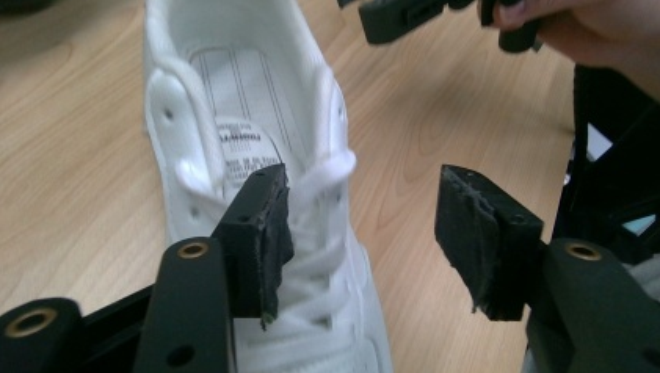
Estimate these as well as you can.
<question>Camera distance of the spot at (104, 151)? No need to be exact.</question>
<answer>19 cm</answer>
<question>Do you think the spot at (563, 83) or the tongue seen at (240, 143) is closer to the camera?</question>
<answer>The tongue seen at (240, 143)</answer>
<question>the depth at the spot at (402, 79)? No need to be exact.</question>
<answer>29 cm</answer>
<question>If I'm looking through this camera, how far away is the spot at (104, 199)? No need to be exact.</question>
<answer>18 cm</answer>
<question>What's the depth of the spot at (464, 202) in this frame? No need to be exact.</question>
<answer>9 cm</answer>
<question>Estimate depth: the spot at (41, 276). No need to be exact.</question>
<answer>16 cm</answer>
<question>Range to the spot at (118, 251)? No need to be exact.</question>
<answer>17 cm</answer>
